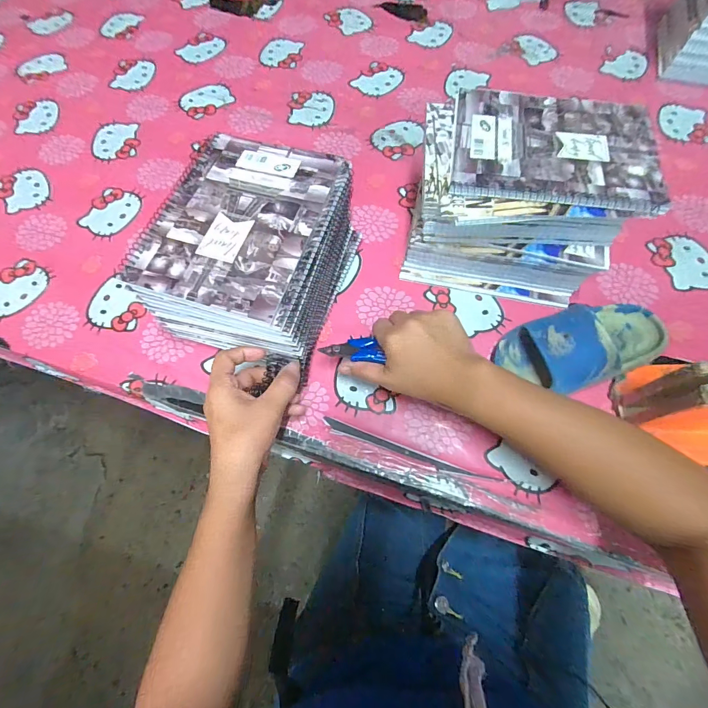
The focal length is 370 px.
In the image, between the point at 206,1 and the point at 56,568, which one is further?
the point at 56,568

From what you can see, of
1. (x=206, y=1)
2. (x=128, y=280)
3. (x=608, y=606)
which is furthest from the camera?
(x=608, y=606)

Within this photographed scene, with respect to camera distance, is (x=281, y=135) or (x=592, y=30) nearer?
(x=281, y=135)

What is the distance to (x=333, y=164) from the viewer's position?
0.367 meters

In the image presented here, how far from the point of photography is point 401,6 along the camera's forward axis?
68.0 cm

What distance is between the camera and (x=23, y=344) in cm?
43.1

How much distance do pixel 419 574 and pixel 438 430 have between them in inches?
7.94

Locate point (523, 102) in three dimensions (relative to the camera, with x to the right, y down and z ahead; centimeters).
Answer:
(18.3, -27.1, 39.5)

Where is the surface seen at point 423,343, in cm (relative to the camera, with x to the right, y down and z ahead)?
(6.2, -0.9, 32.5)

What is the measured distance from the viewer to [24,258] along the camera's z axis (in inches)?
18.95

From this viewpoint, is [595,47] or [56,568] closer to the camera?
[595,47]

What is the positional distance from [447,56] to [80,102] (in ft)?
2.018

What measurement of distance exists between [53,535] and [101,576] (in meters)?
0.226

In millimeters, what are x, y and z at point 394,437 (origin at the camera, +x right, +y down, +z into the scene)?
(41, 86, 378)

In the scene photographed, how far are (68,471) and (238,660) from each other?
1.301 meters

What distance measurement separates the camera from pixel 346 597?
0.442 meters

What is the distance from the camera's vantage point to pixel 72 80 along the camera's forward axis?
63.0 centimetres

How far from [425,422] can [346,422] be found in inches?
3.23

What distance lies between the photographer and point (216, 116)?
579 mm

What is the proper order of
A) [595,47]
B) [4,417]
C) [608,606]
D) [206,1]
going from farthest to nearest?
[4,417] > [608,606] > [206,1] > [595,47]

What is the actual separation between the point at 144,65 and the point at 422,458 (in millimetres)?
786

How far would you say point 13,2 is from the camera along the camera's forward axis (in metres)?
0.716

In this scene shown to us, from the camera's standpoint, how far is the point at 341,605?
17.19 inches
